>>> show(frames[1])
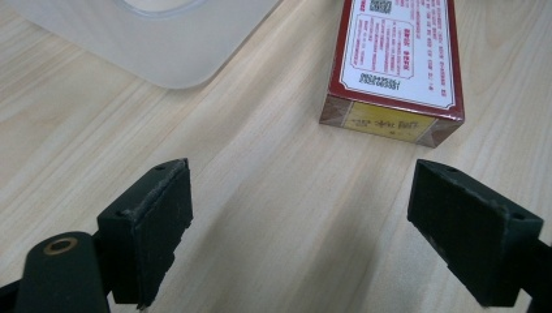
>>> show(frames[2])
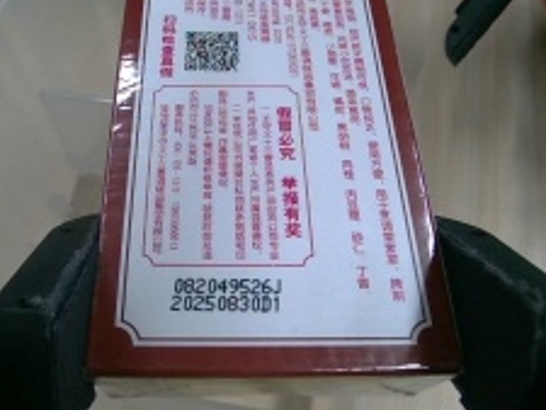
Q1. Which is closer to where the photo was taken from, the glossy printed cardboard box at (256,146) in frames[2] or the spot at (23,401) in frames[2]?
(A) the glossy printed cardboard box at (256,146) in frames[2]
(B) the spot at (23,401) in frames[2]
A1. B

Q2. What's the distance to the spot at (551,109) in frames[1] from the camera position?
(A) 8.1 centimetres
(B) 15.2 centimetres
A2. B

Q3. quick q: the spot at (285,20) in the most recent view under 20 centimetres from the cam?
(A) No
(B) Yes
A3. B

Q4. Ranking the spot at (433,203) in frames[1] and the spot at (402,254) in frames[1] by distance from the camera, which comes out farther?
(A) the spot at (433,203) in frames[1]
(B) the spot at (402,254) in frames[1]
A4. B

